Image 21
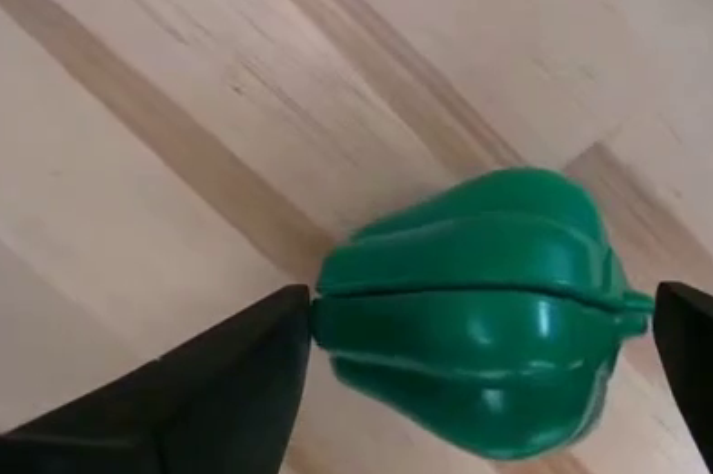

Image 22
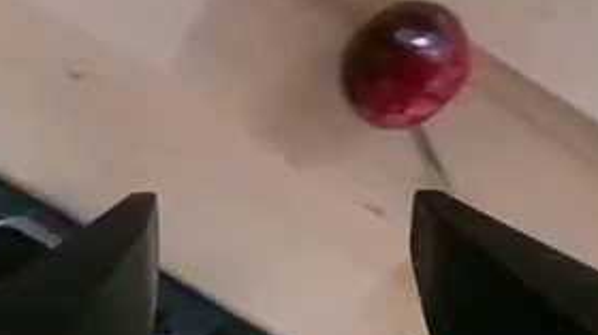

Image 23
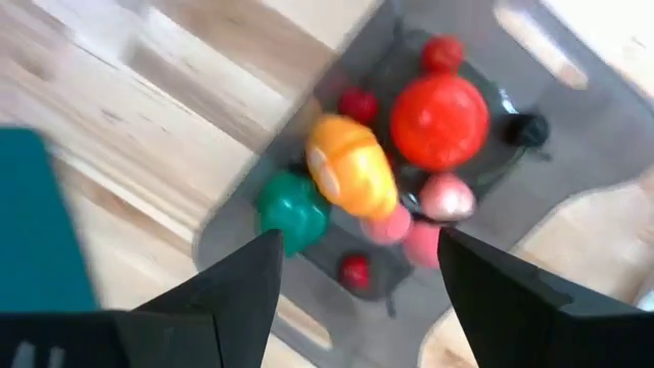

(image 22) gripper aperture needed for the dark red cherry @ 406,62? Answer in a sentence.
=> Measured across, the dark red cherry @ 406,62 comes to 0.024 meters.
